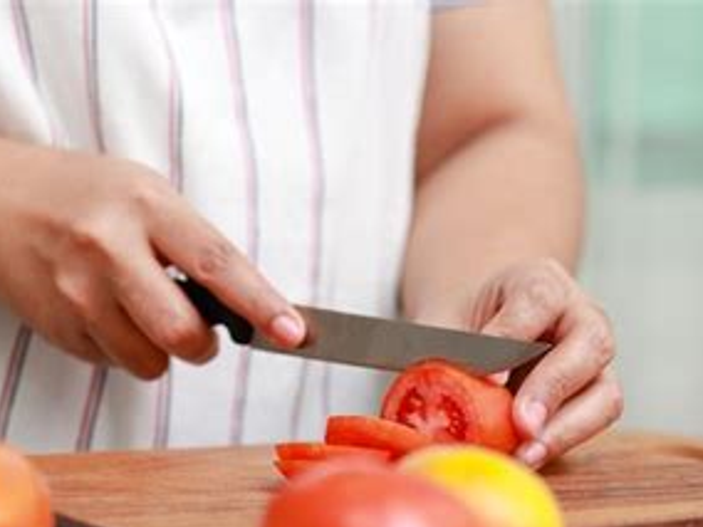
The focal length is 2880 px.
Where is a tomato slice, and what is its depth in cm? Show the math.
Location: (451, 407)
Endpoints: (389, 387), (513, 424)
Span in the image = sqrt((513 - 389)^2 + (424 - 387)^2) = 129 px
True span: about 5.7 cm
Depth = focal length * true span / span in the image = 2880 * 5.7 / 129 = 127.3 cm
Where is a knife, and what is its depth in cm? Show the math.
Location: (370, 337)
Endpoints: (176, 283), (538, 357)
Span in the image = sqrt((538 - 176)^2 + (357 - 283)^2) = 369 px
True span: about 16.7 cm
Depth = focal length * true span / span in the image = 2880 * 16.7 / 369 = 130.3 cm
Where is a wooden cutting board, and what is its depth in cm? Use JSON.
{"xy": [592, 491], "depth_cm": 124.7}
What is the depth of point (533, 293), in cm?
136.4
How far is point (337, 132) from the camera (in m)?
1.49
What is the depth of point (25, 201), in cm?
133.7
